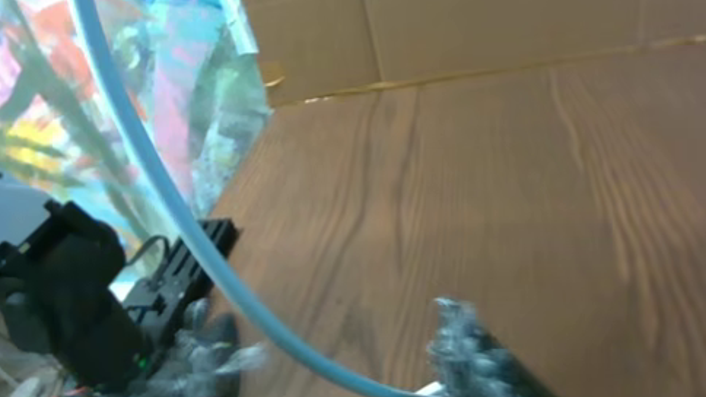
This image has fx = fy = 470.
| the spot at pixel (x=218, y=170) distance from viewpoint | 39.1 in |
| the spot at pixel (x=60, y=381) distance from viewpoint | 14.4 in |
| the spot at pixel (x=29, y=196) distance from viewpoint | 12.7 in |
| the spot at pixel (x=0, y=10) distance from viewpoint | 33.9 in |
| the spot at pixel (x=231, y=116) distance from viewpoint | 35.9 in |
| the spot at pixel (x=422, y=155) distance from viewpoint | 23.9 in |
